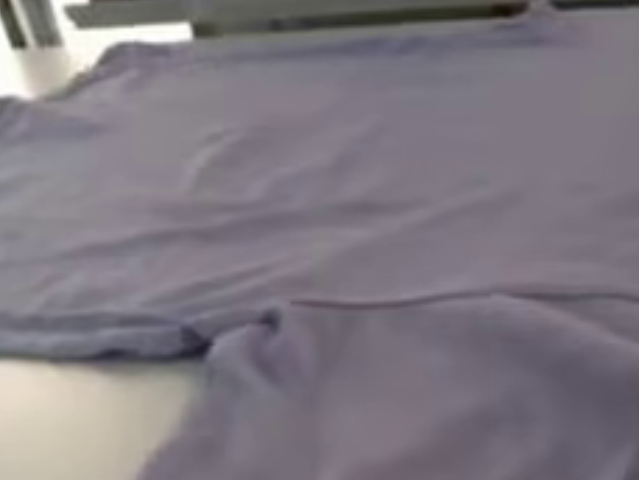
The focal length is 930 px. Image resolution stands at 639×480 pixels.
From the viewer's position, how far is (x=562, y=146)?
1.459ft

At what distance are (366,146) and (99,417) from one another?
0.728ft

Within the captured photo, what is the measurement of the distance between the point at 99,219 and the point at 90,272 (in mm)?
60

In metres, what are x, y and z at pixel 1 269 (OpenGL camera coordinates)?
(-0.145, -0.015, -0.469)

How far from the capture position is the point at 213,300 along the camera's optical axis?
1.265 ft

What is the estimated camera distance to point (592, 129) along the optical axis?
45.1 centimetres

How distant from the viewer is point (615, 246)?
348 millimetres

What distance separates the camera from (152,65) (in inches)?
28.65

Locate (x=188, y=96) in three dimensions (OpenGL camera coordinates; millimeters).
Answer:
(-81, 92, -644)

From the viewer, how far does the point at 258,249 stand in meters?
0.425

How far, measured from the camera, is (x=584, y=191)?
0.398 metres

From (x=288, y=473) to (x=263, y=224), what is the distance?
19.1cm

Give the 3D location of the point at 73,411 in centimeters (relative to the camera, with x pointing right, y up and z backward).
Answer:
(-8.5, -6.2, -34.8)

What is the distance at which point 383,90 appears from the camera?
0.565 meters

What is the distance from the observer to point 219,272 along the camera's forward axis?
41.3 centimetres
